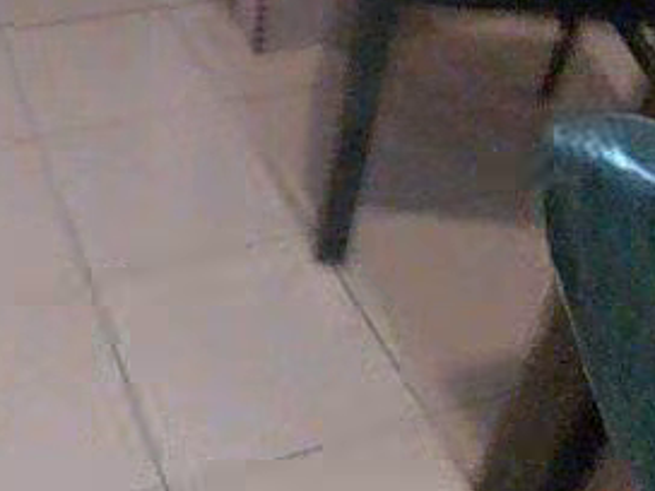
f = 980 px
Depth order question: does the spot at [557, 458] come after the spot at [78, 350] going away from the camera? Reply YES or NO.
NO
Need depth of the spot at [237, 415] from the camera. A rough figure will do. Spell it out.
Ninety-nine centimetres
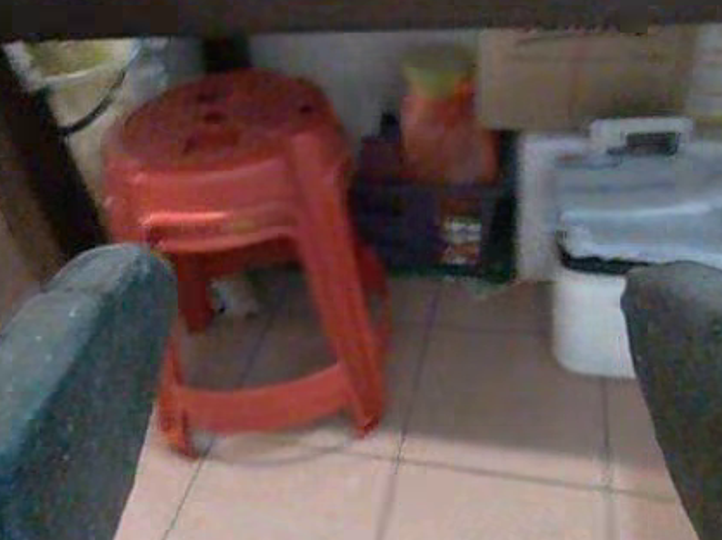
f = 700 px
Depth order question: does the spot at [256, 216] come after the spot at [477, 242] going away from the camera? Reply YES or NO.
NO
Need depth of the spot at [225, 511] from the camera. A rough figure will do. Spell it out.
Ninety-five centimetres
